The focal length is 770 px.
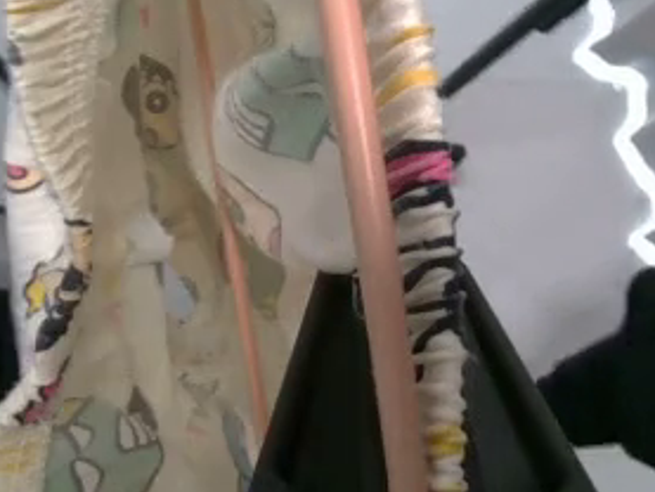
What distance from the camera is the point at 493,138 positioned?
138.0cm

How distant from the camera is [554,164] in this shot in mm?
1412

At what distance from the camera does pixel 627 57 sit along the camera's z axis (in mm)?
1532

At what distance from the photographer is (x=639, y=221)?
1.445m

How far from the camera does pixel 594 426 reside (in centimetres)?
73.8

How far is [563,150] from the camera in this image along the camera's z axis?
142.9 centimetres
